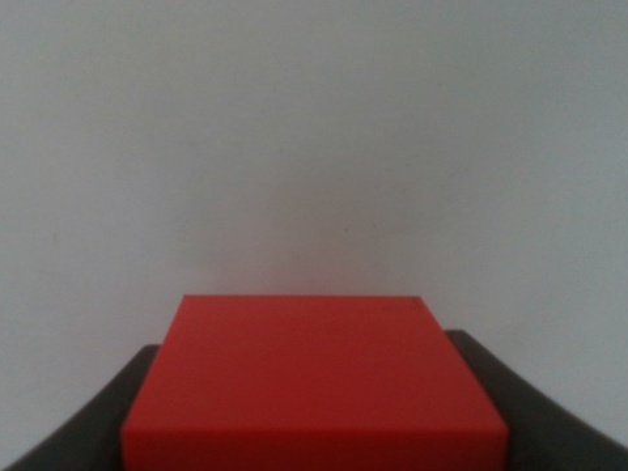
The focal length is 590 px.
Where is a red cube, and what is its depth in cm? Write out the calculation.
Location: (312, 383)
Opposite edges: (144, 383), (478, 383)
Apparent span = 478 − 144 = 334 px
True span ≈ 5.3 cm
Distance from the camera = focal length × true span / apparent span = 590 × 5.3 / 334 = 9.4 cm
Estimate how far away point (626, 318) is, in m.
0.168
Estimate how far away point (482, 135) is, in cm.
15.2
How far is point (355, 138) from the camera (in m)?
0.146
